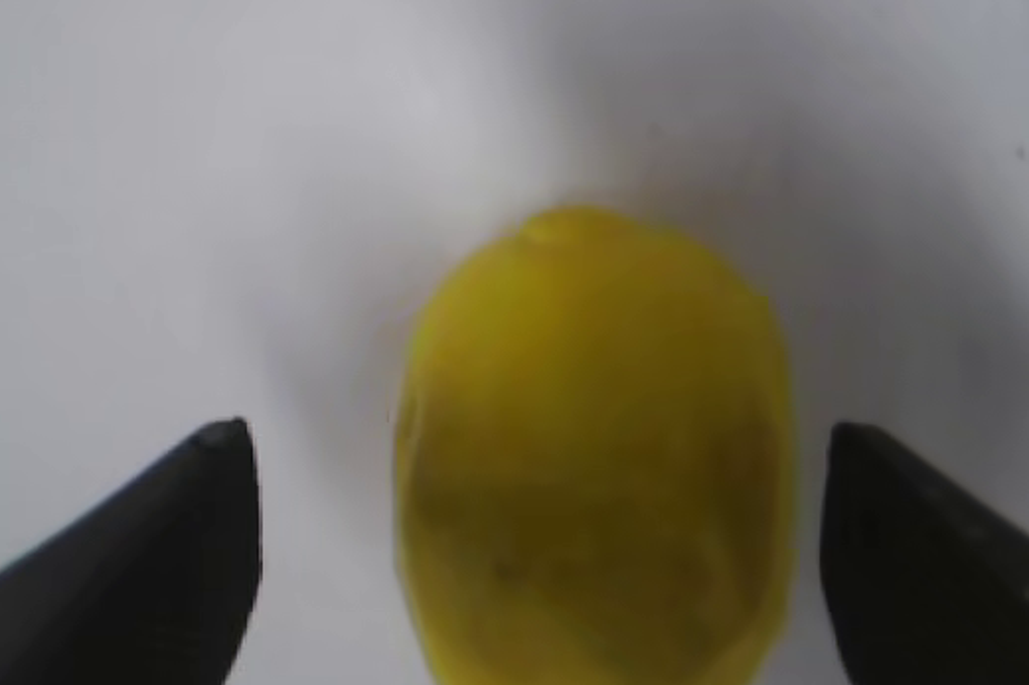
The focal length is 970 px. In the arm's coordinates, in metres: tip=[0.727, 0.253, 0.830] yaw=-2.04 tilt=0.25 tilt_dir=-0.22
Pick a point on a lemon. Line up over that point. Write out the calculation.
Lemon: at (591, 472)
Spot straight below the gripper: (539, 499)
Gap right in the image ≈ 0.006 m
Gap up in the image ≈ 0.008 m
Image right, in the arm's axes = (cos(yaw), sin(yaw)) = (cos(-2.04), sin(-2.04)) = (-0.452, -0.892)
Image up, in the arm's axes = (-sin(yaw), cos(yaw)) = (0.892, -0.452)
Move = gap right × image right + gap up × image up = 0.006 × (-0.452, -0.892) + 0.008 × (0.892, -0.452) = (0.004, -0.009) m
Goal = tip + move = (0.727, 0.253) + (0.004, -0.009) = (0.731, 0.244) m
Distance to move = √(0.004² + (-0.009)²) = 0.010 m
Already lined up (within 0.02 m)? 0.010 < 0.02, so yes
